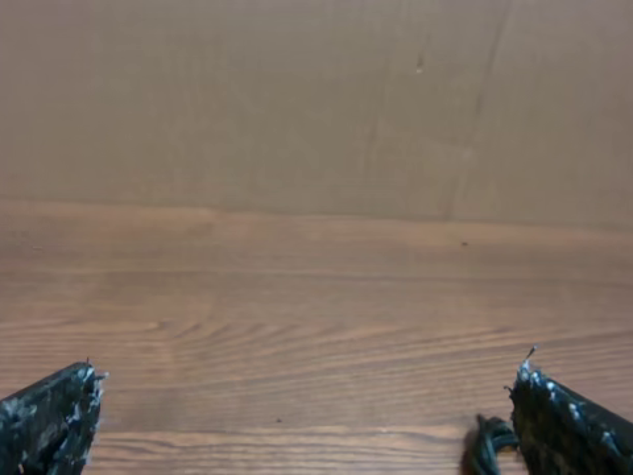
Input: Determine whether point <607, 348> or point <358, 112> is closer to the camera. Answer in JSON.
Output: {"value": "point <607, 348>"}
Input: Which is nearest the camera out of point <617, 263> and point <94, 293>? Answer in JSON.
Output: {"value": "point <94, 293>"}
Input: Need depth of point <542, 53> from the camera. Report lengths in millimetres. A rough figure will do. Answer in JSON.
Output: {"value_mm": 581}
